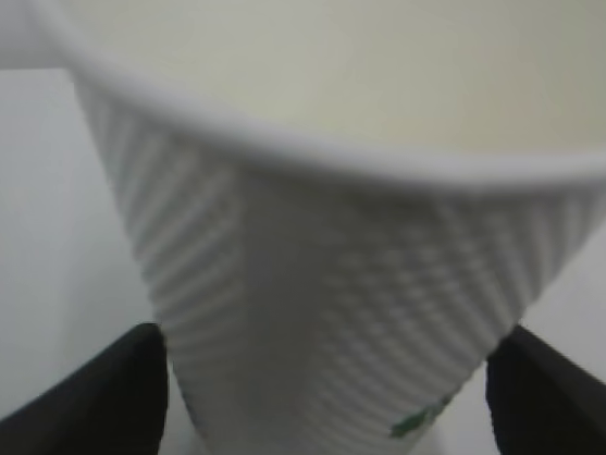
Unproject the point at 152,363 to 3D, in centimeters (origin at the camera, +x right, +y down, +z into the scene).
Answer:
(-2.9, 2.6, 10.5)

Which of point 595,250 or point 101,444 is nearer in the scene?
point 101,444

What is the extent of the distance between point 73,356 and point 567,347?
147 millimetres

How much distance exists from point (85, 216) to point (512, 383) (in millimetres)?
152

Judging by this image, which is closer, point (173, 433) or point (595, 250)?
point (173, 433)

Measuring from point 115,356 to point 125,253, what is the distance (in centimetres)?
8.7

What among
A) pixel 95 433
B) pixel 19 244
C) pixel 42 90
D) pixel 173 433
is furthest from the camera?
pixel 42 90

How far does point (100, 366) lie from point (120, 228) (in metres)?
0.10

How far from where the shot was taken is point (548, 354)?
0.10 meters

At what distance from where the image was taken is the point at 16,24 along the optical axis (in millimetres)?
274

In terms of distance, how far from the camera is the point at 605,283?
18.9cm

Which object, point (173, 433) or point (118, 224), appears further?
point (118, 224)

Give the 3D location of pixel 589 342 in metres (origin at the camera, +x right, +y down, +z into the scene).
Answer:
(0.091, 0.036, 0.169)

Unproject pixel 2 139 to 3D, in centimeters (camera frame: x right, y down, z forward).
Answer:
(-12.0, -3.5, 22.0)

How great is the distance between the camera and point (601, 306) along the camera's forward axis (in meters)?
0.18

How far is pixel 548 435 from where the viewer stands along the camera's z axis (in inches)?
3.37

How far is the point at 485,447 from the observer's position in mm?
142

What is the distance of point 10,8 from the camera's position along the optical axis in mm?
267

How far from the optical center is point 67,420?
0.08 metres

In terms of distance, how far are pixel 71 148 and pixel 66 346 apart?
0.321ft

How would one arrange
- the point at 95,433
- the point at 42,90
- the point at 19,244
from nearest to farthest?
the point at 95,433 < the point at 19,244 < the point at 42,90

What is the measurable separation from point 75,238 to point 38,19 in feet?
0.49

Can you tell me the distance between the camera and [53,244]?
0.593 feet
